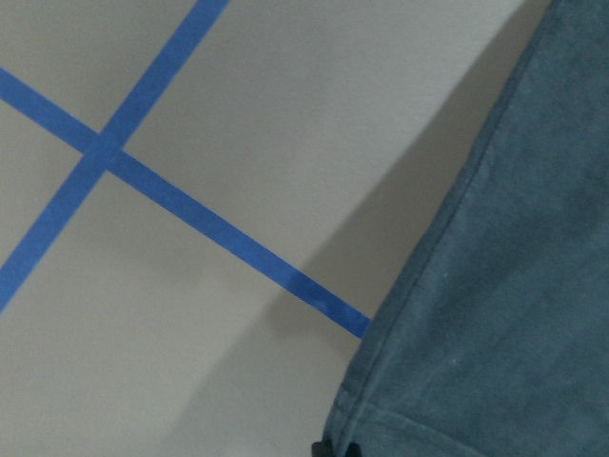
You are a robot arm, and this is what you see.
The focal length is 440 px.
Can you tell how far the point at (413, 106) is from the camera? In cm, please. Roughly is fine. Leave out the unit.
19

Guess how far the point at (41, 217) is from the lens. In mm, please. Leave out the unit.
173

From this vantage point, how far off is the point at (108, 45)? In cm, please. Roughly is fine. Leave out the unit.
17

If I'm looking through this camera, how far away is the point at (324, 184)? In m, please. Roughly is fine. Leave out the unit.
0.19

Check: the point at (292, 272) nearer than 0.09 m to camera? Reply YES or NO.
NO.

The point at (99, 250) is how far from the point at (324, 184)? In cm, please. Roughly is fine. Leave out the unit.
10

